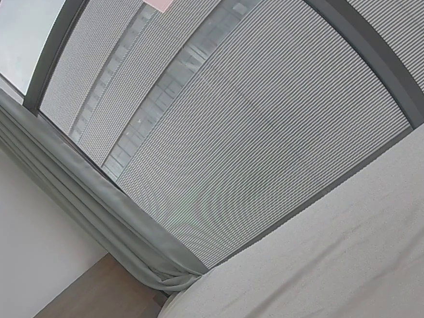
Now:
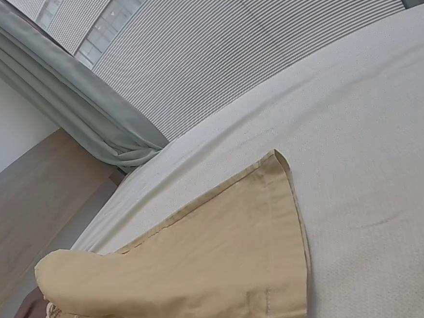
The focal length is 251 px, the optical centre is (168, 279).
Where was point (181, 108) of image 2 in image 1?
[217, 238]
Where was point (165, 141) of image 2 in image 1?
[204, 268]
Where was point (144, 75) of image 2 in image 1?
[183, 210]
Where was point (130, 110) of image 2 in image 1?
[172, 241]
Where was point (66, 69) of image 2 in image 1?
[115, 203]
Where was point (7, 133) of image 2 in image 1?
[61, 256]
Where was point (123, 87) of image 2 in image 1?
[165, 220]
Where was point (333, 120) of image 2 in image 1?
out of view
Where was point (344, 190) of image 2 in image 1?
out of view
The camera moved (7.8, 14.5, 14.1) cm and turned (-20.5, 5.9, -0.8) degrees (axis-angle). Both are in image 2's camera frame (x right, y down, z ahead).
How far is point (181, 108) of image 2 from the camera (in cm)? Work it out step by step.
Same point in image 1: (217, 238)
Lens distortion: too large to triangulate
Estimated depth ≈ 108.5 cm
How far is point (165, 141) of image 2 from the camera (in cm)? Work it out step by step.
Same point in image 1: (204, 268)
Lens distortion: too large to triangulate
Estimated depth ≈ 122.0 cm
